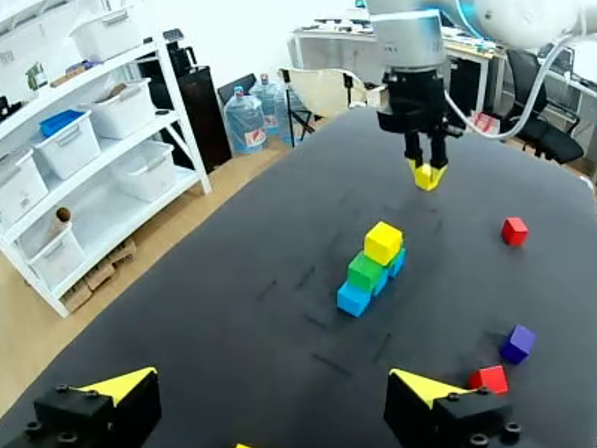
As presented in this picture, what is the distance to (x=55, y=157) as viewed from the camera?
1038mm

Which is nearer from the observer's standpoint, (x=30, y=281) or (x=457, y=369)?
(x=457, y=369)

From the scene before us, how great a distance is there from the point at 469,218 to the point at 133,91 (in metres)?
1.46

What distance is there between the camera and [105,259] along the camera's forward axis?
4.688 ft

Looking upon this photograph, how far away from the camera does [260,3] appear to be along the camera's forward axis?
6.913 feet

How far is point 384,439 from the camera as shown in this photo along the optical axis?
0.803ft

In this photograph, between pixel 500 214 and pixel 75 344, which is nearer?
pixel 75 344

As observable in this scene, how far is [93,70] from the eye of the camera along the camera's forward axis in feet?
3.37

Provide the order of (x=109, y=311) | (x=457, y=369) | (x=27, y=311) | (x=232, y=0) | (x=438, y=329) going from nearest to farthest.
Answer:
(x=457, y=369)
(x=438, y=329)
(x=109, y=311)
(x=27, y=311)
(x=232, y=0)

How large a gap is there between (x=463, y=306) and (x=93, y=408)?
395 mm

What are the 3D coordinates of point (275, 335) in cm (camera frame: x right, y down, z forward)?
(-2.6, 12.8, 34.7)

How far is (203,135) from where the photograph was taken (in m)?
1.87

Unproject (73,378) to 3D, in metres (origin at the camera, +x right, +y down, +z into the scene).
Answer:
(-0.300, 0.201, 0.303)

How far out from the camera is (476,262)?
39.8 cm

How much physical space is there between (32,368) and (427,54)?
1850 millimetres

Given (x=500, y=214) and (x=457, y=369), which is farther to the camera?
(x=500, y=214)

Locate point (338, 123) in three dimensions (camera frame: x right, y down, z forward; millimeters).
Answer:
(102, -255, 763)

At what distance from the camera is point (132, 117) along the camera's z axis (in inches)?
51.64

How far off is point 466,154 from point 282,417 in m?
0.63

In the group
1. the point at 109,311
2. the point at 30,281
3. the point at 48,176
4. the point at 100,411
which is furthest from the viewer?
the point at 48,176

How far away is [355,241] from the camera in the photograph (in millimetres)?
450

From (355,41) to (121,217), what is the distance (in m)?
2.61

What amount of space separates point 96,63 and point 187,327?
4.432ft
